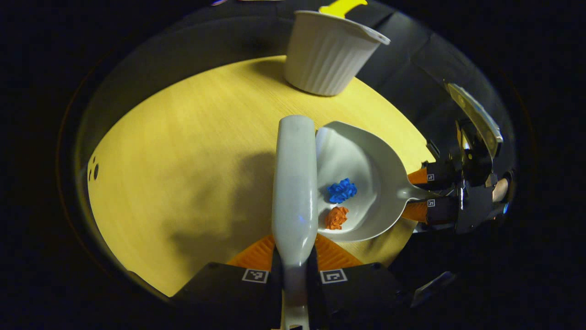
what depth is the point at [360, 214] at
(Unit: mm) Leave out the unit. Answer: 195
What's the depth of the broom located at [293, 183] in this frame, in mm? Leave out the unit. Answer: 113
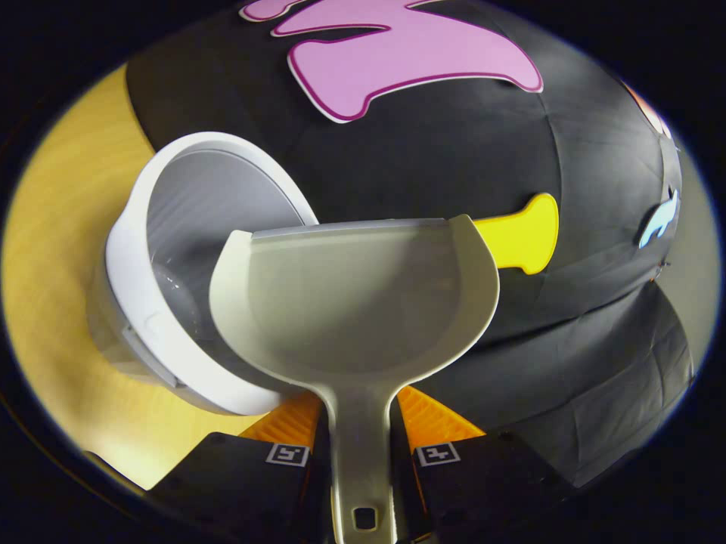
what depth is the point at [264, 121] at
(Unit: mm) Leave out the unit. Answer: 232
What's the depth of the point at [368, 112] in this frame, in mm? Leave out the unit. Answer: 221
